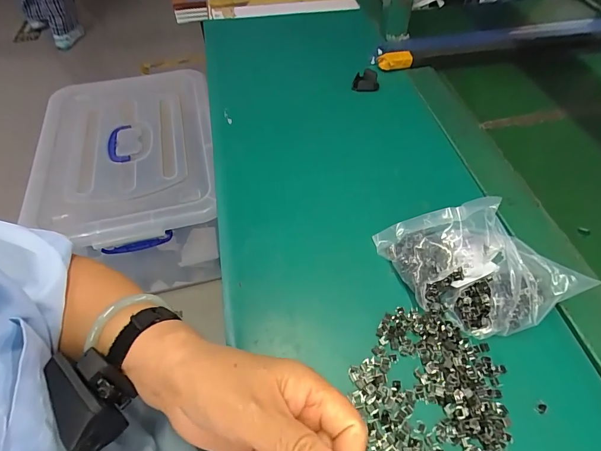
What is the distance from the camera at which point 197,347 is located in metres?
0.22

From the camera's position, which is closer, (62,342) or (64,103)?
(62,342)

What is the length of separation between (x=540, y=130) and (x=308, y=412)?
0.58 metres

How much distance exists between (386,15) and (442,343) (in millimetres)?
530

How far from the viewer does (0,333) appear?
22.2 cm

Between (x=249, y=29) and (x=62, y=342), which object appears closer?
(x=62, y=342)

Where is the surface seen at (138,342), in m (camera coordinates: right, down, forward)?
(-0.109, 0.079, 0.240)

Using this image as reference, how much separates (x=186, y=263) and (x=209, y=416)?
2.891 ft

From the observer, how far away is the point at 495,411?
0.902 feet

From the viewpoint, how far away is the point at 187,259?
40.42 inches

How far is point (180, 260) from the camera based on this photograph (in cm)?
99.1

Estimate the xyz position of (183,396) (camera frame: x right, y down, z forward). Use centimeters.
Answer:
(-6.7, 9.8, 20.5)

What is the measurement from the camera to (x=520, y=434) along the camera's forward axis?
273mm

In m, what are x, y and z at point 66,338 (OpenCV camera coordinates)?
(-0.171, 0.082, 0.260)

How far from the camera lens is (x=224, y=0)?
0.70m

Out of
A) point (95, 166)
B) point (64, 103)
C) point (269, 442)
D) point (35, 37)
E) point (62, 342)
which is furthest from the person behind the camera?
point (35, 37)

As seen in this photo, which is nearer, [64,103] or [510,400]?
[510,400]

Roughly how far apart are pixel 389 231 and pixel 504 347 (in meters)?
0.14

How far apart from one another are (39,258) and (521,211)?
0.47 metres

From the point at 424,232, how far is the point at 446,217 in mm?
24

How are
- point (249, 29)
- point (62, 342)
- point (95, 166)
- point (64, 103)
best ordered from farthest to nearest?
point (64, 103) > point (95, 166) > point (249, 29) > point (62, 342)

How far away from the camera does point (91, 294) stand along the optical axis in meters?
0.28

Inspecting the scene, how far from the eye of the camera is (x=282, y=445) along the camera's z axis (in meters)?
0.18
